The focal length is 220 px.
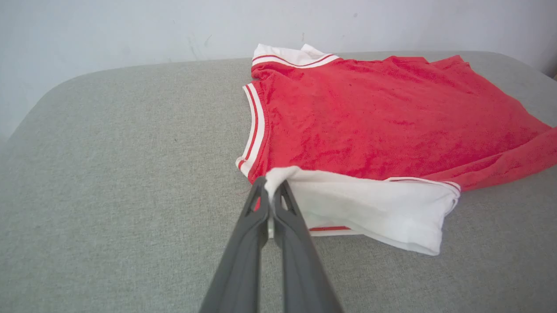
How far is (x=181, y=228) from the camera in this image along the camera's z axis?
0.633 ft

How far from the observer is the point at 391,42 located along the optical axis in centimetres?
59.7

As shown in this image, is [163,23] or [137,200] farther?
[163,23]

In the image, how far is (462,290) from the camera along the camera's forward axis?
17.5cm

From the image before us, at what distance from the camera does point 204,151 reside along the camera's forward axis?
0.797 ft

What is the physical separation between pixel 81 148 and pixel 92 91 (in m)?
0.14

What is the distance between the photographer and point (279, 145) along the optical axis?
0.25 metres

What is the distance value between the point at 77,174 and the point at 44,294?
0.380ft

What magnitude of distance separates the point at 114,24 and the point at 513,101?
2.468 feet

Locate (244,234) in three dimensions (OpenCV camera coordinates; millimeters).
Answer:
(-11, 25, 69)

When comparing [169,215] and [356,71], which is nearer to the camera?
[169,215]

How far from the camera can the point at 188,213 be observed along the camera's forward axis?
0.20m

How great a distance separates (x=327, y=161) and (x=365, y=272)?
10.9 cm

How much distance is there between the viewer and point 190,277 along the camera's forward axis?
0.17 m

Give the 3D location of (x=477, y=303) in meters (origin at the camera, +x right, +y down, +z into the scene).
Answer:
(0.163, 0.122, 0.170)

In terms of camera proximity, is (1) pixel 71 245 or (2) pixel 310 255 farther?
(1) pixel 71 245

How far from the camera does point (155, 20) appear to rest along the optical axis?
17.78 inches
